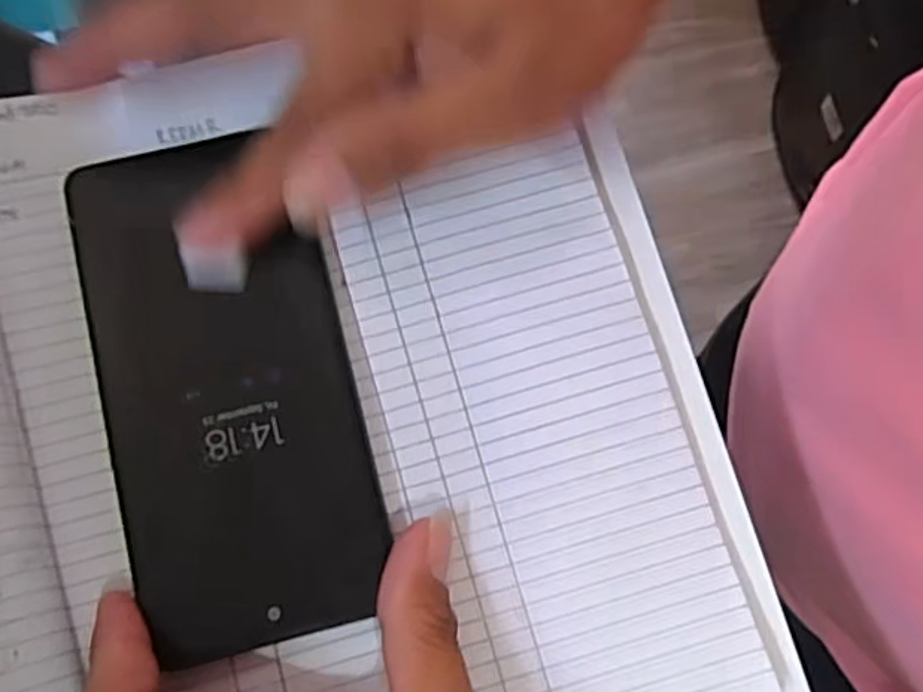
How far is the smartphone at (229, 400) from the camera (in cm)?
25.1
